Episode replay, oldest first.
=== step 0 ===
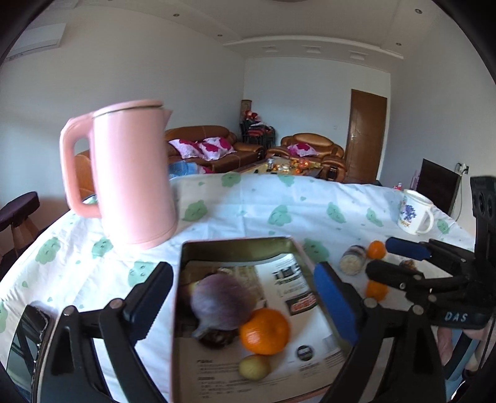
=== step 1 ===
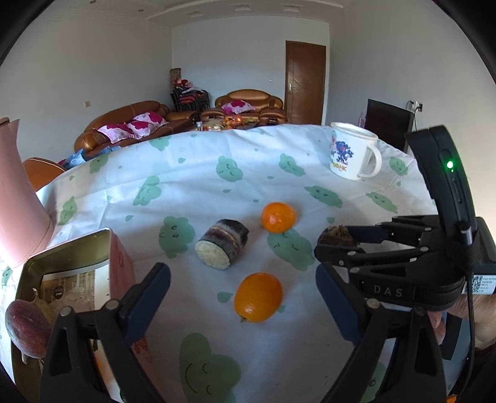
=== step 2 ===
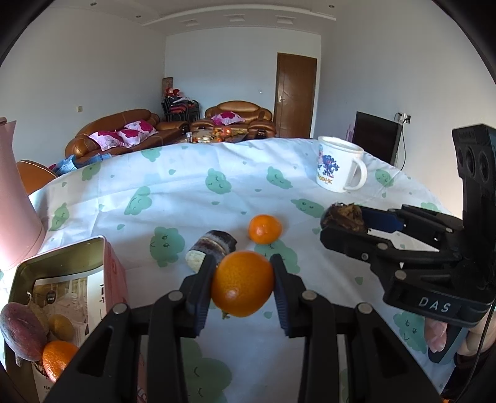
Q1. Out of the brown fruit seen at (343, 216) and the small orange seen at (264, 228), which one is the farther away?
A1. small orange

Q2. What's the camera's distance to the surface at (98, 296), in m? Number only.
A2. 0.138

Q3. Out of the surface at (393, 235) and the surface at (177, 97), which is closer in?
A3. surface at (393, 235)

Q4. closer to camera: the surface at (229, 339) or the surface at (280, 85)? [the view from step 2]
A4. surface at (229, 339)

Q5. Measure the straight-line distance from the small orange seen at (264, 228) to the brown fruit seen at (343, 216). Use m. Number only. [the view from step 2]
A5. 0.095

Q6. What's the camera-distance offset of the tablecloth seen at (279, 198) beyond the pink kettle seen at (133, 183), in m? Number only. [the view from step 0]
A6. 0.183

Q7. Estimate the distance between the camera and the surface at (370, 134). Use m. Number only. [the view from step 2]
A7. 1.330

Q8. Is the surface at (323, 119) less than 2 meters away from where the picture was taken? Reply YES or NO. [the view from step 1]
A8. NO

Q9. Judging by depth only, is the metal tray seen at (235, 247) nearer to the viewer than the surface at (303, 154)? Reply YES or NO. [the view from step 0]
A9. YES

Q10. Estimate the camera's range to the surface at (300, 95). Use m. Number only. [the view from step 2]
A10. 3.460

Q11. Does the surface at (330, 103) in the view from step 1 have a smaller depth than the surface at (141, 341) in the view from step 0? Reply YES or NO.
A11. NO

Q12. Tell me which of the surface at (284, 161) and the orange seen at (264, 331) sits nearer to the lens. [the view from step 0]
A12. orange seen at (264, 331)

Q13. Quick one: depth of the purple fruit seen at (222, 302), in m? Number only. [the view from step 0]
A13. 0.133

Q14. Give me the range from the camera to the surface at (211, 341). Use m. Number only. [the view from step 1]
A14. 0.119

